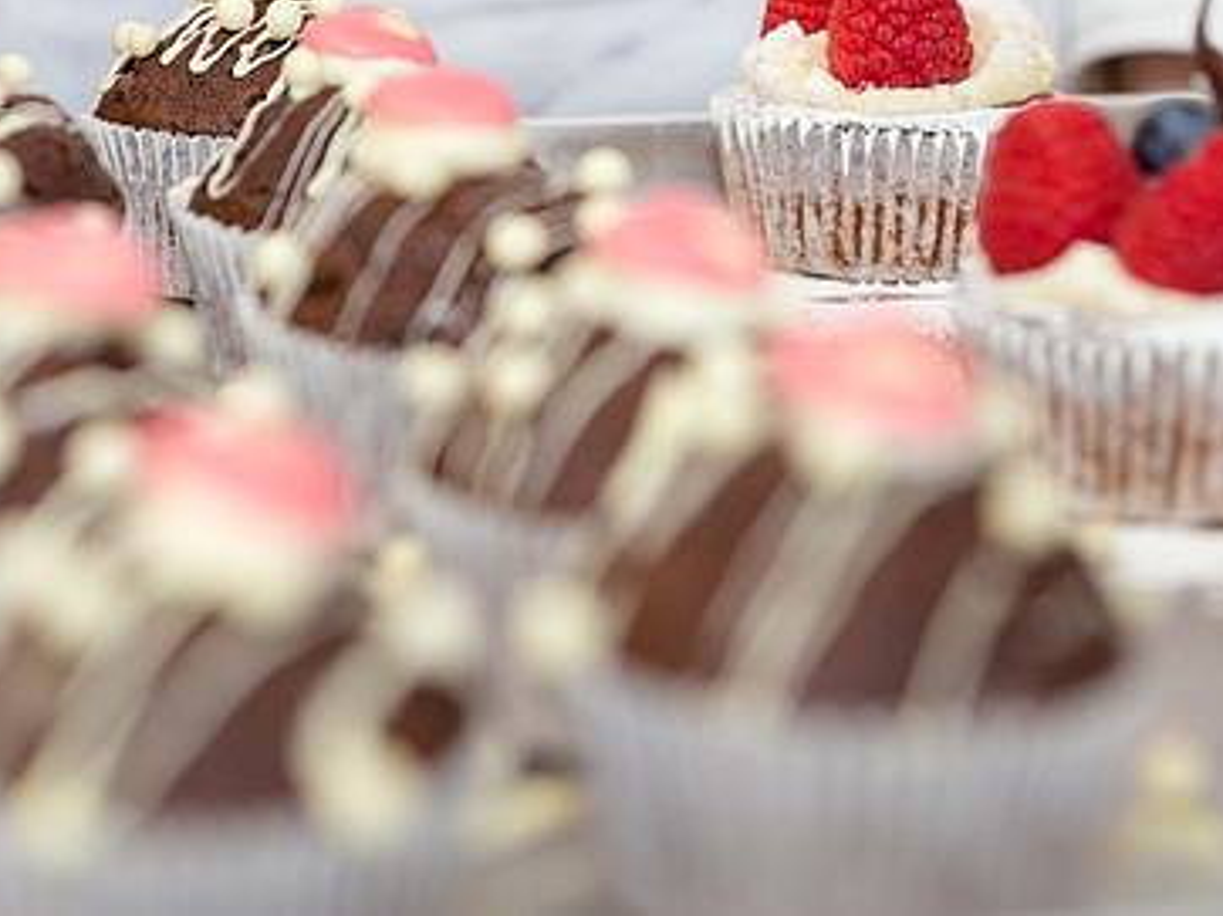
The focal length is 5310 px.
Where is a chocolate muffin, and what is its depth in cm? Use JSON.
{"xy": [403, 251], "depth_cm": 78.8}
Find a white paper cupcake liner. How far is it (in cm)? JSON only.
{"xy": [1214, 407], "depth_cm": 79.7}
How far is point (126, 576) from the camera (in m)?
0.634
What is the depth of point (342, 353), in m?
0.785
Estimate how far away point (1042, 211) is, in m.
0.820
